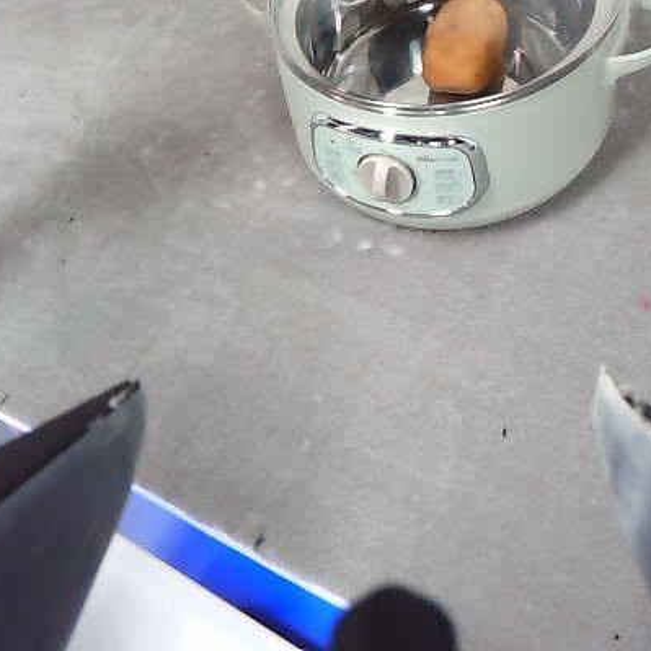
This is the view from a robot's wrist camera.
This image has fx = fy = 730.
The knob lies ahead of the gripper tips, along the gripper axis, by 34.1 cm.
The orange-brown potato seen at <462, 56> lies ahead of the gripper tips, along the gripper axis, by 41.7 cm.
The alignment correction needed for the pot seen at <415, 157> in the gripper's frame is 2.0 cm to the right and 3.4 cm down.
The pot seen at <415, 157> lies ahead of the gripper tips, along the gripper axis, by 32.9 cm.
